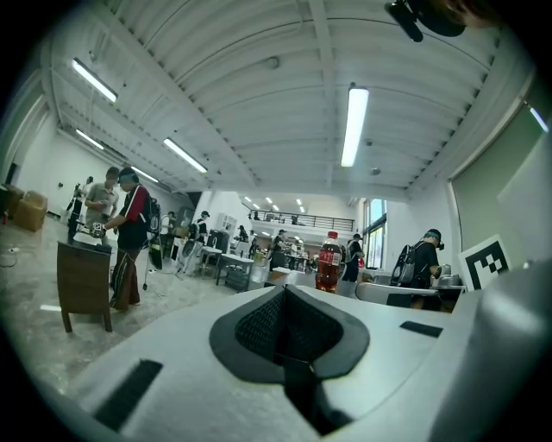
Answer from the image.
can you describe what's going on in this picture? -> it's a fisheye view of a big bright indoor workspace with several people standing at tables and desks, some wearing backpacks. part of a grey and black gripper fills the foreground, and there's a drink nearby. long ceiling lights run overhead and there's an upper level with a railing at the back.
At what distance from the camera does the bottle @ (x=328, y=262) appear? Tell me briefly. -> Seen from the camera, the bottle @ (x=328, y=262) lies at a depth of 33 cm.
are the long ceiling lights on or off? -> switched on
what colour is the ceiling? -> the ceiling is white or pale grey.
